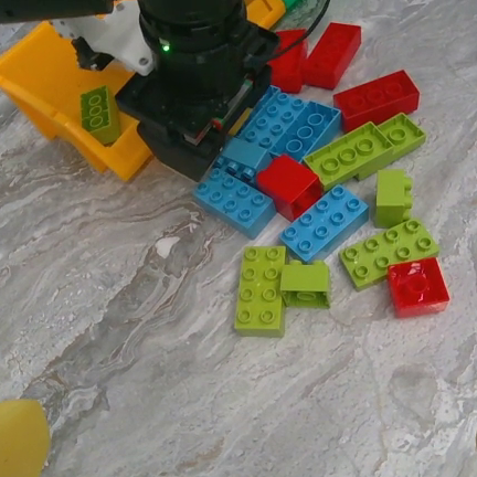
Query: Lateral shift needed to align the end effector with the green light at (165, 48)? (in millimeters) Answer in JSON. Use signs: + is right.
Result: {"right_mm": -53}
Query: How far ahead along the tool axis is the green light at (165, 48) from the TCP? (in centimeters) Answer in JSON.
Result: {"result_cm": 20}
